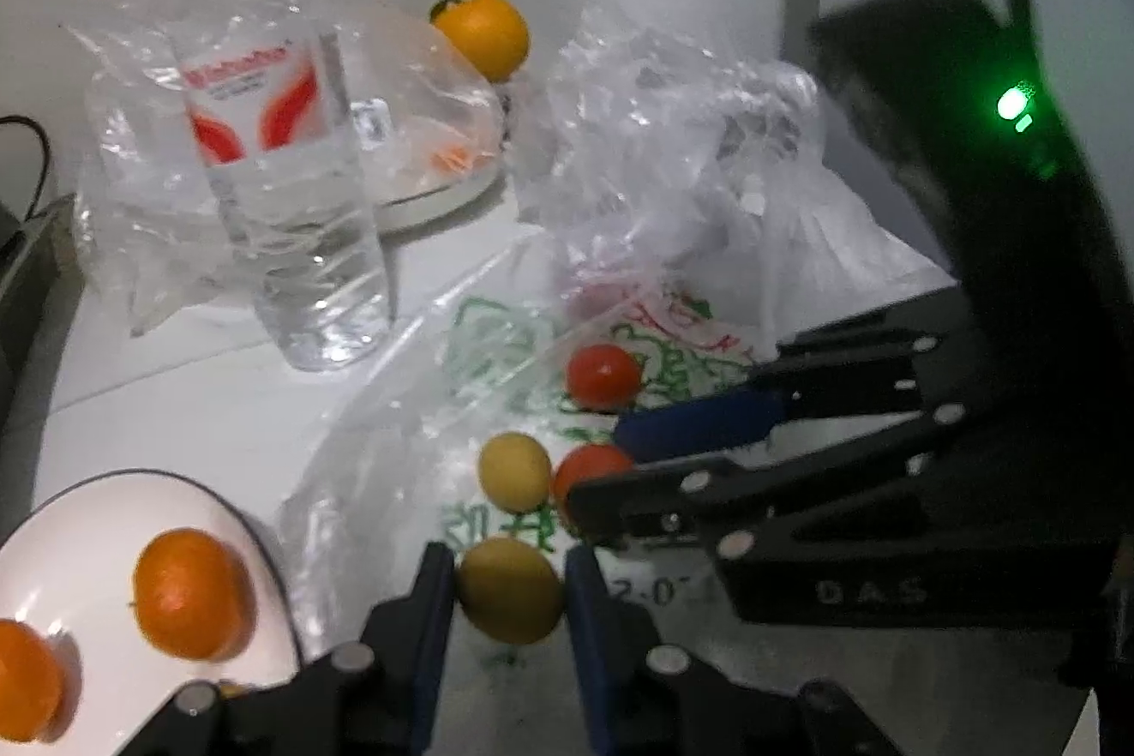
Lowering the maximum range of a depth filter until one of the yellow fruit near (488, 29) or the bottle near (254, 45) is dropped, which goes first? the yellow fruit
If air were blown at the bottle near (254, 45) from the outside inward toward the photo's middle, which way would the bottle near (254, 45) be pushed, right or left? right
Which has less clearance from the photo's top edge, the bottle near (254, 45) or the yellow-green fruit near (507, 582)? the bottle
Should a gripper that must stay clear of the yellow fruit near (488, 29) avoid moving right from the bottle near (254, 45), as seen by the camera? yes
After applying np.flipud to the image, which would appear lower, the yellow fruit near (488, 29) or the yellow-green fruit near (507, 582)? the yellow fruit
After a pan to centre the white plate near (63, 571) that goes twice as far as needed, on which side of centre does the white plate near (63, 571) end up, left or right? right
